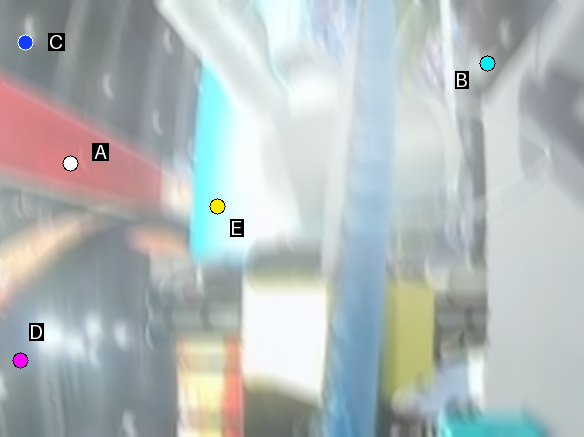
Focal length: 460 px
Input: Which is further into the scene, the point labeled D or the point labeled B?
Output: point labeled D
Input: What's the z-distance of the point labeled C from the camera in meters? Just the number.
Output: 4.67
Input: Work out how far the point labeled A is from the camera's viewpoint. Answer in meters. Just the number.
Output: 5.24
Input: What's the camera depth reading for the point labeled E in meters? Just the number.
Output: 2.50
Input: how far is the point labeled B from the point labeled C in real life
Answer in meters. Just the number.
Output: 5.10
